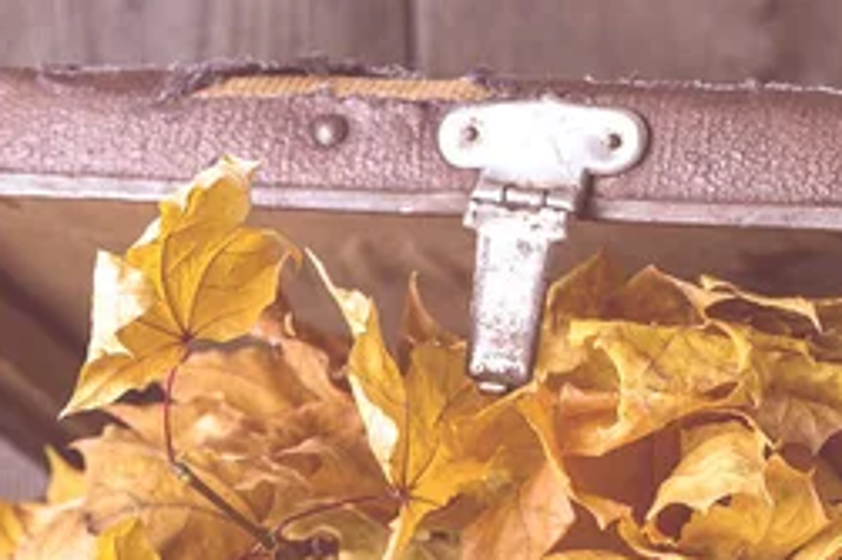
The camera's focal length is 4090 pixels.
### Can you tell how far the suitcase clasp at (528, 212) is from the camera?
It's roughly 84.7 centimeters from the lens.

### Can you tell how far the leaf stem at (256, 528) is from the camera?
It's roughly 83.5 centimeters from the lens.

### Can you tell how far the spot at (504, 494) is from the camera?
It's roughly 84.1 centimeters from the lens.

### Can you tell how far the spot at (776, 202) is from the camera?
It's roughly 83.4 centimeters from the lens.

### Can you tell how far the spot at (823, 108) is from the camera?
It's roughly 83.2 centimeters from the lens.

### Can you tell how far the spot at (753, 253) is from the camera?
It's roughly 90.7 centimeters from the lens.

